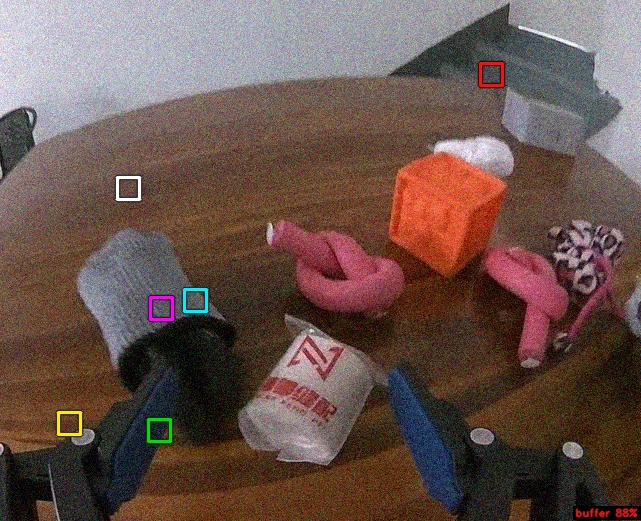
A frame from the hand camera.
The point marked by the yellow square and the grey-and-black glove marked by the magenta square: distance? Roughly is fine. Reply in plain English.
The distance is about 90 mm.

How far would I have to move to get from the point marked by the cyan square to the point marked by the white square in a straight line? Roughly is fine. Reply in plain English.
They're about 224 mm apart.

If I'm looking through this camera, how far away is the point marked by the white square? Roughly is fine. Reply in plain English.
It's roughly 294 mm from the lens.

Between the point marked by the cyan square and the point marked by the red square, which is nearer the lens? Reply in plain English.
The point marked by the cyan square sits closer.

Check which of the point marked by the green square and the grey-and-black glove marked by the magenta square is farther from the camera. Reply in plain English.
The grey-and-black glove marked by the magenta square is the more distant one.

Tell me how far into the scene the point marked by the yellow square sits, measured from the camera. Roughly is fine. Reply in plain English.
Looks like 125 mm.

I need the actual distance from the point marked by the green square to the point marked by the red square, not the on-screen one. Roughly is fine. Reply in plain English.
They're about 2008 mm apart.

